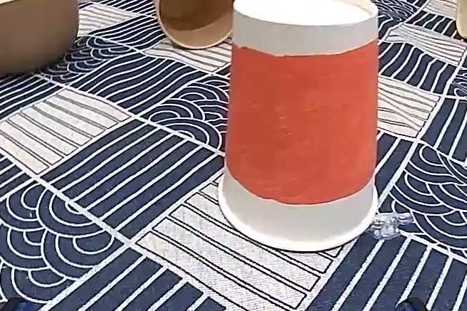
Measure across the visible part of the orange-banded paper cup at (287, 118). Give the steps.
Actual span ~ 5.6 cm
Edge pixels: (228, 118), (376, 118)
Span in pixels = 376 - 228 = 148 px
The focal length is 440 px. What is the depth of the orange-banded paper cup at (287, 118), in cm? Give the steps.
Distance = focal length * actual span / span in pixels = 440 * 5.6 / 148 = 16.6 cm
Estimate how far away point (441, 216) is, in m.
0.188
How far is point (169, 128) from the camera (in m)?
0.251
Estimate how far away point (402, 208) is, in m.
0.194
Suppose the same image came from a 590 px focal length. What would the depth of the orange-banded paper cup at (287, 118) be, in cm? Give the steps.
Distance = focal length * actual span / span in pixels = 590 * 5.6 / 148 = 22.3 cm
